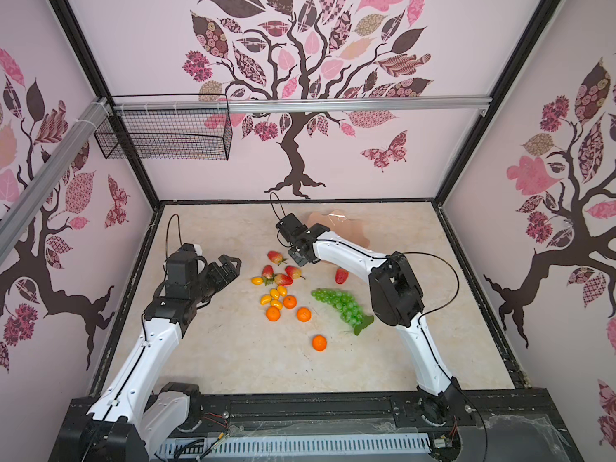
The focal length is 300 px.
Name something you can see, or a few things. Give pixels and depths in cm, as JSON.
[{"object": "orange right of cluster", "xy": [304, 314], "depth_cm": 89.7}, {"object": "large orange left", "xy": [272, 313], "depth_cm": 90.4}, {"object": "lone orange front", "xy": [319, 342], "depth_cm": 84.3}, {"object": "pale red strawberry", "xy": [282, 279], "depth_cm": 97.9}, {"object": "right cluster red strawberry", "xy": [295, 273], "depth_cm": 98.9}]
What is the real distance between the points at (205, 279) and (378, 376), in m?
0.540
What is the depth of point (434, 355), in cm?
63.4
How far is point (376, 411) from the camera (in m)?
0.773
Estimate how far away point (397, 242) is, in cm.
111.0
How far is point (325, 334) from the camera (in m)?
0.889
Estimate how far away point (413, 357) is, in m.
0.640
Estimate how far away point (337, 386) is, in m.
0.804
